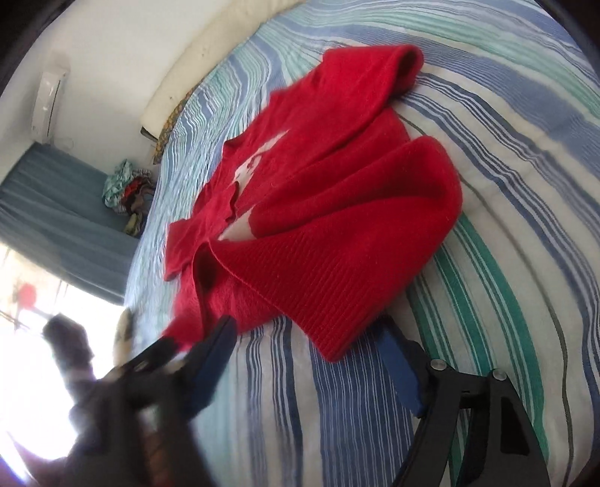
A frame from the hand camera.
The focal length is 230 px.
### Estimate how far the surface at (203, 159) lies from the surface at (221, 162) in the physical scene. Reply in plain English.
Roughly 27.7 centimeters.

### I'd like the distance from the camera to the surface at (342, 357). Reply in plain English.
It's 10.9 centimeters away.

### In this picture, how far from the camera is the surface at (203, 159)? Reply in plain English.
Roughly 60.1 centimeters from the viewpoint.

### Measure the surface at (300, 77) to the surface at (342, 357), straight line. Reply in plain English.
40.8 centimeters or so.

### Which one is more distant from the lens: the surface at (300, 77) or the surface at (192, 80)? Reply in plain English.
Probably the surface at (192, 80).

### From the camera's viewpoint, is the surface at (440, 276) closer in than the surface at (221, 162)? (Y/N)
Y.

